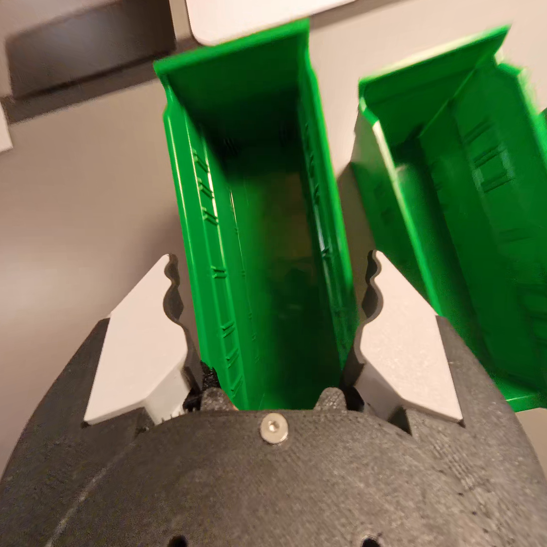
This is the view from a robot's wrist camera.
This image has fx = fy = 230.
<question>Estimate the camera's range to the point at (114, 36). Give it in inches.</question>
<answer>The point at (114, 36) sits about 12.3 inches away.</answer>
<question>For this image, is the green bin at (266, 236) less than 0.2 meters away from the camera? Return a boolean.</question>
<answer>false</answer>
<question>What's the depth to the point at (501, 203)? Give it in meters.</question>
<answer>Looks like 0.191 meters.</answer>
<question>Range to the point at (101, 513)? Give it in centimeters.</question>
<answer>4.0 centimeters, roughly.</answer>
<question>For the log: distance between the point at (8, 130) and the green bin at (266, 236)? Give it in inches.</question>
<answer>About 16.3 inches.</answer>
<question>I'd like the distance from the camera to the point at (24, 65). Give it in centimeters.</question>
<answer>Around 32.9 centimeters.</answer>
